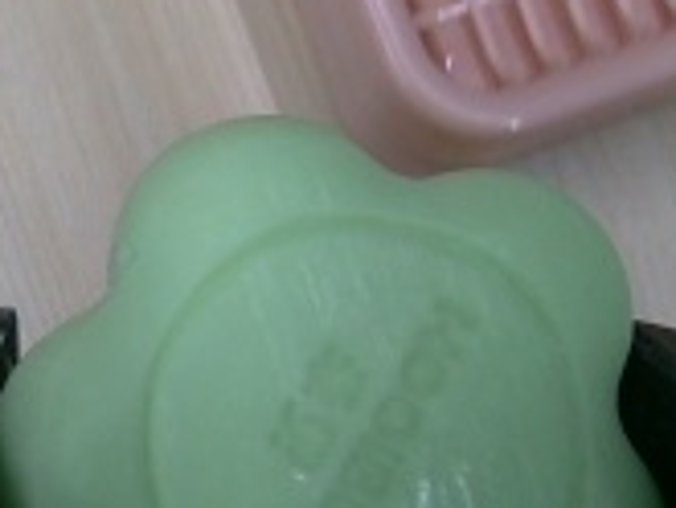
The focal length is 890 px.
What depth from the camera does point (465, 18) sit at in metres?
0.166

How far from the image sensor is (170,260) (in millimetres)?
75

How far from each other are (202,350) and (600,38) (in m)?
0.122

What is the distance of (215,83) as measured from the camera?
0.173 metres

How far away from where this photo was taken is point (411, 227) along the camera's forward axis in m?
0.077

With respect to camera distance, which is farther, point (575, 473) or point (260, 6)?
point (260, 6)

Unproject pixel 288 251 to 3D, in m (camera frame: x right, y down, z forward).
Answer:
(-0.004, 0.000, 0.074)

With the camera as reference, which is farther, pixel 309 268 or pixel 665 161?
pixel 665 161

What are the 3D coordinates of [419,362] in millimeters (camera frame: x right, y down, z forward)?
(6, 9, 74)

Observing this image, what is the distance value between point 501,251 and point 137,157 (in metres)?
0.106

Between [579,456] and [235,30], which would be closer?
[579,456]

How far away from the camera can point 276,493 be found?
71mm

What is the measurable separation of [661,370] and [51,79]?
0.415 ft

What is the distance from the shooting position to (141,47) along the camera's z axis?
172 millimetres

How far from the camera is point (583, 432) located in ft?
0.262

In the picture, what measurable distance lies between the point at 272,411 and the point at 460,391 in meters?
0.016

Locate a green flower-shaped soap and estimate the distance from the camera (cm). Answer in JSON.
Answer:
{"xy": [333, 464], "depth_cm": 7.1}

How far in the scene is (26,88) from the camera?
167 mm
